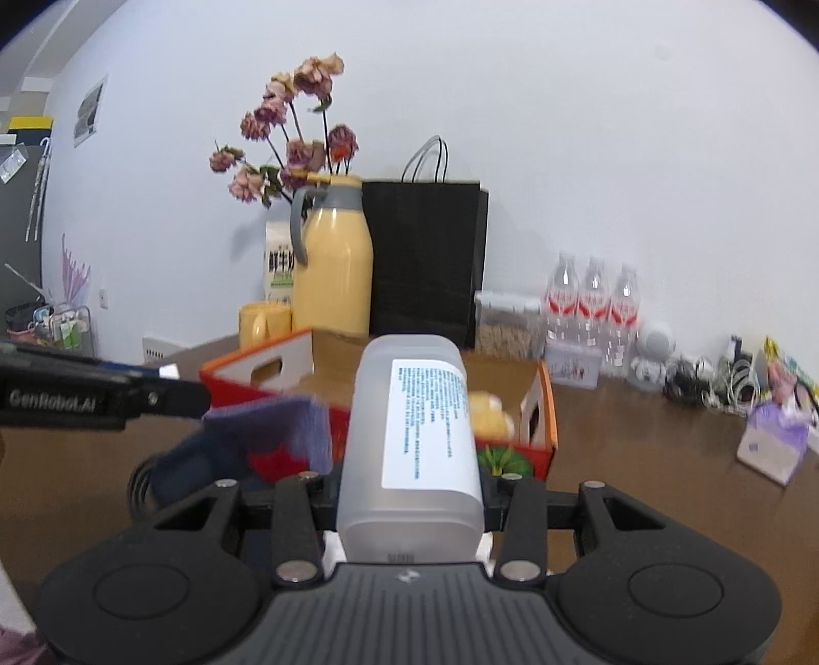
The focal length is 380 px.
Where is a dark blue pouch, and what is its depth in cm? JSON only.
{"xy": [190, 471], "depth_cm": 22.4}
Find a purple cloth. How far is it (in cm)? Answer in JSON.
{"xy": [287, 430], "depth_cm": 26.9}
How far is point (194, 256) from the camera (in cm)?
103.1
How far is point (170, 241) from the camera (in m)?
1.06
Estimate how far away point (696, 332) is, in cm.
63.5
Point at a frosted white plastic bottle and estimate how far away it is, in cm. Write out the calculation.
Location: (410, 450)
Edge pixels: (345, 449), (475, 449)
Size in the image = 475 - 345 = 130 px
True size ≈ 3.5 cm
Distance = focal length * true size / size in the image = 380 * 3.5 / 130 = 10.2 cm
